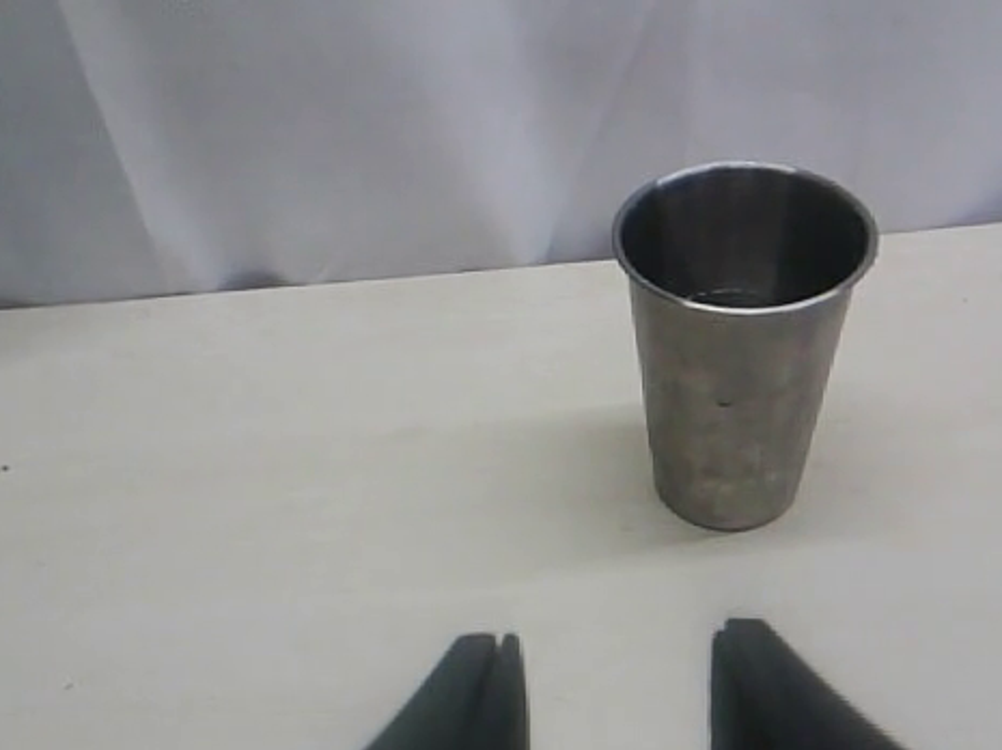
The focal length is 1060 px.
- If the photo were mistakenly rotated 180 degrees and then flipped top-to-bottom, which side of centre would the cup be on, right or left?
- left
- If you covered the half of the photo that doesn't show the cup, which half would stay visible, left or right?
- right
